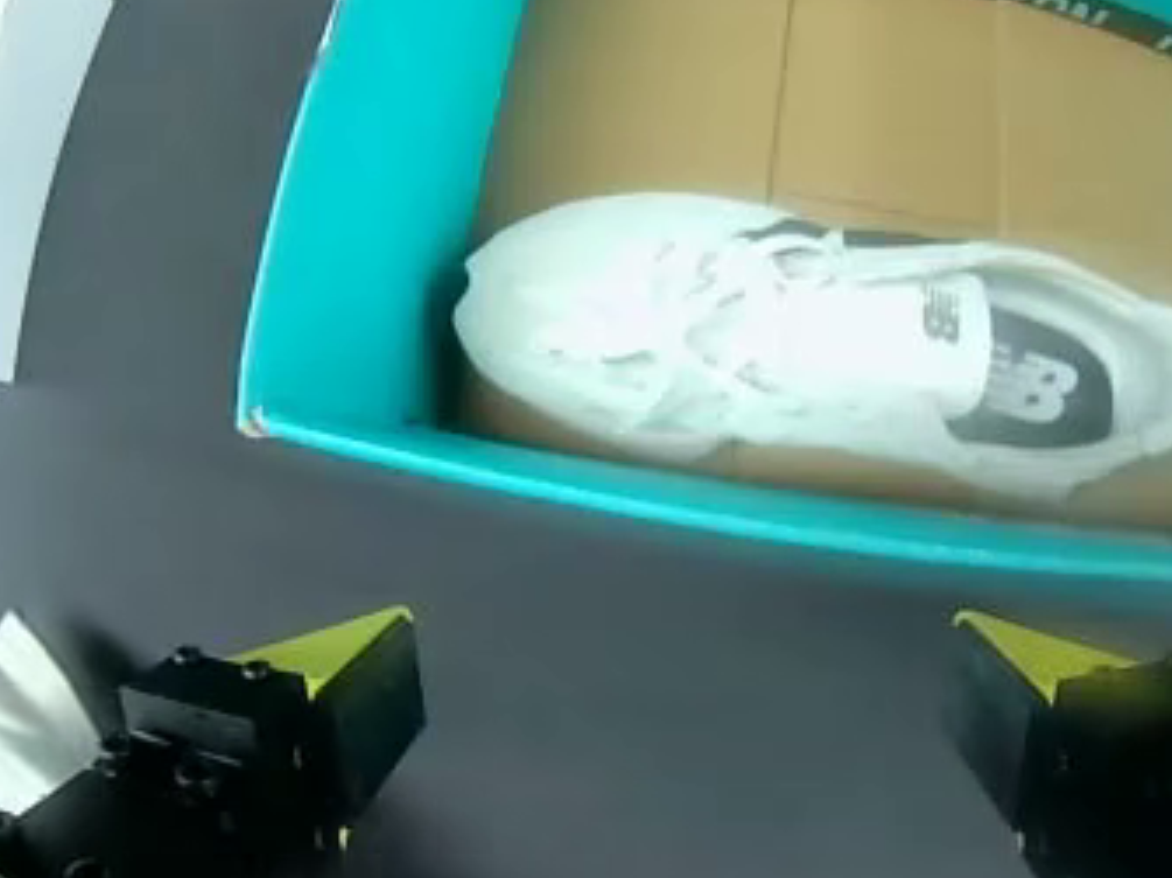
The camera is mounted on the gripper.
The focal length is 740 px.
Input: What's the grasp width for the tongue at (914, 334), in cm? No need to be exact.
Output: Around 4 cm.
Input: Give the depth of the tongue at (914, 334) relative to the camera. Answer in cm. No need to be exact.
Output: Around 22 cm.
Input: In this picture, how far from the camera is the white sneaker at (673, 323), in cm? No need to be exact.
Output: Around 24 cm.
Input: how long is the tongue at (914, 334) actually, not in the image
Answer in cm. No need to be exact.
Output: Around 8 cm.
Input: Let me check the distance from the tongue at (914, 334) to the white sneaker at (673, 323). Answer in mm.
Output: Around 78 mm.
